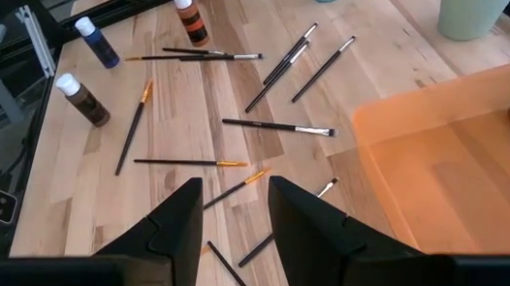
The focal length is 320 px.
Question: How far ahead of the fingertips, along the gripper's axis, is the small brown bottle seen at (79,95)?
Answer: That'd be 35.9 cm.

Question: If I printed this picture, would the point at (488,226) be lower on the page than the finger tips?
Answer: Yes.

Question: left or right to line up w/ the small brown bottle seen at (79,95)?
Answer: Left, no doubt.

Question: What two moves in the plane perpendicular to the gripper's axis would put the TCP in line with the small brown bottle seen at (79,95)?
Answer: Move 20.6 cm to the left and 5.5 cm down.

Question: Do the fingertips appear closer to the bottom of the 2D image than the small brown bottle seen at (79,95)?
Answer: Yes.

